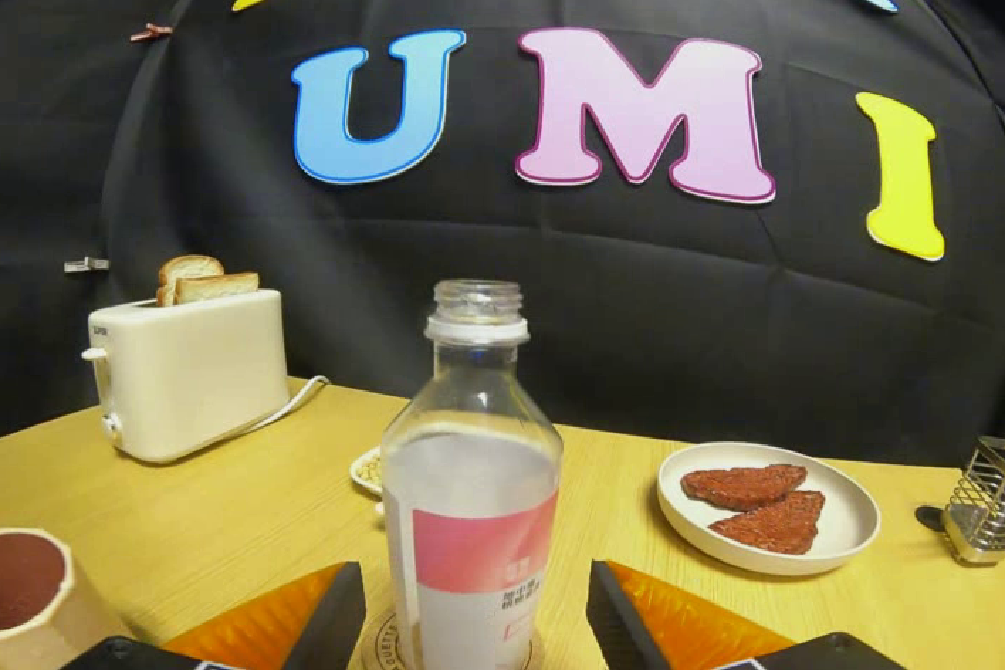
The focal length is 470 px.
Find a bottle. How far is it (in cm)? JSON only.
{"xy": [469, 453], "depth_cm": 12.4}
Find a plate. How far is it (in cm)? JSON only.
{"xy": [848, 514], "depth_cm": 29.1}
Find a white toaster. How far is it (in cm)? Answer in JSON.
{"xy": [192, 375], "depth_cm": 40.8}
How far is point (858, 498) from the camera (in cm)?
29.3
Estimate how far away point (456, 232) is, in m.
0.620
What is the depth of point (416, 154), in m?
0.605
